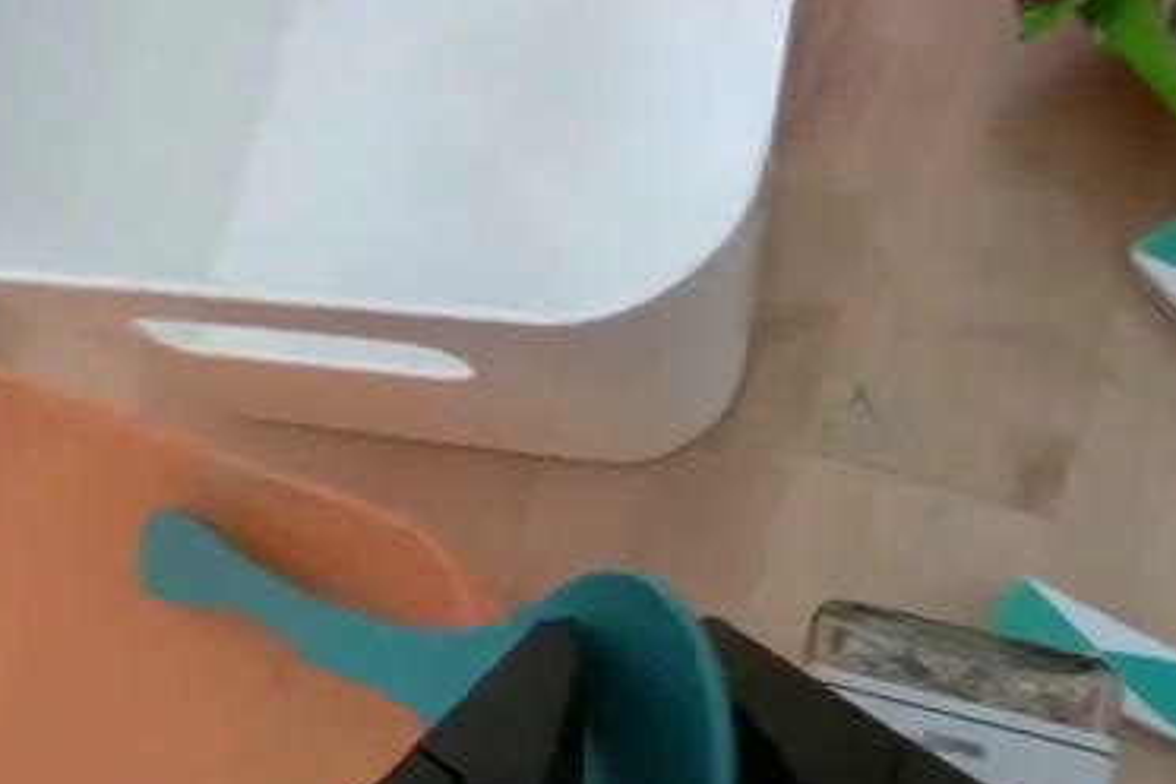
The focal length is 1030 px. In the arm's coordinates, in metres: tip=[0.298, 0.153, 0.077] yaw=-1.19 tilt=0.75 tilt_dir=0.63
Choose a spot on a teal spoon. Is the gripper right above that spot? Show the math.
Teal spoon: at (655, 697)
Where the gripper would land: (621, 649)
Offset right in the picture: about 0.005 m
Offset up in the picture: about -0.009 m
Picture right, in the arm's axes = (cos(yaw), sin(yaw)) = (cos(-1.19), sin(-1.19)) = (0.372, -0.928)
Picture up, in the arm's axes = (-sin(yaw), cos(yaw)) = (0.928, 0.372)
Move = offset right * picture right + offset up * picture up = 0.005 * (0.372, -0.928) + (-0.009) * (0.928, 0.372) = (-0.006, -0.008) m
Target = tip + move = (0.298, 0.153) + (-0.006, -0.008) = (0.292, 0.145) m
Distance to move = sqrt((-0.006)^2 + (-0.008)^2) = 0.010 m
Lined up (within 0.02 m)? 0.010 < 0.02, so yes
